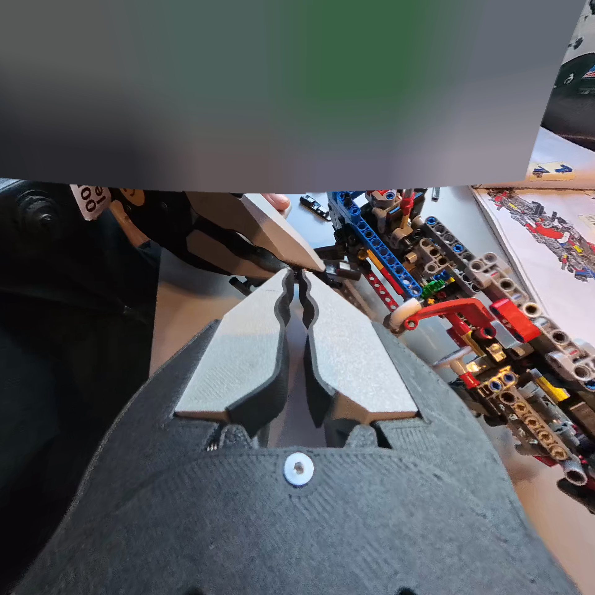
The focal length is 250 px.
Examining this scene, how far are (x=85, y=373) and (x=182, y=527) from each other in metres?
0.184

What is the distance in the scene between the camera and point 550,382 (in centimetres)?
13.9

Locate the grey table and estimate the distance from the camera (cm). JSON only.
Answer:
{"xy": [180, 309], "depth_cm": 22.1}

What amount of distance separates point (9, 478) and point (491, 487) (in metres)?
0.223

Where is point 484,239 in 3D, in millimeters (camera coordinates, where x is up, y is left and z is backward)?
(69, -222, -296)

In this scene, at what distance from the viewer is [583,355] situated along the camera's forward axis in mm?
117

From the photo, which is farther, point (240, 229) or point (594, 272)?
point (594, 272)

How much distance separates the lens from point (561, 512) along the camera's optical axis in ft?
0.558

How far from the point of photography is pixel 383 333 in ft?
0.296

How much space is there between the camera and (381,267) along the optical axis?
172mm

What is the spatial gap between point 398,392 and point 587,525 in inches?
9.12

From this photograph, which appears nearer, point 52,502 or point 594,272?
point 52,502

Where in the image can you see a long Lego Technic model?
(476,289)

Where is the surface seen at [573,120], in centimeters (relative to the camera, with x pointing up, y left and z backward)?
(29.3, -45.6, -41.3)

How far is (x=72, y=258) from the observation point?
174 mm

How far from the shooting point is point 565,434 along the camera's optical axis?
0.439 feet

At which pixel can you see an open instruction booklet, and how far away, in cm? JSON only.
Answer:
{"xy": [547, 244], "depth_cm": 29.4}

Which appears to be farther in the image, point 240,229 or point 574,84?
point 574,84

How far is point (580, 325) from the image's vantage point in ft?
0.801

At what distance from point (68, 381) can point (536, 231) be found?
481 mm
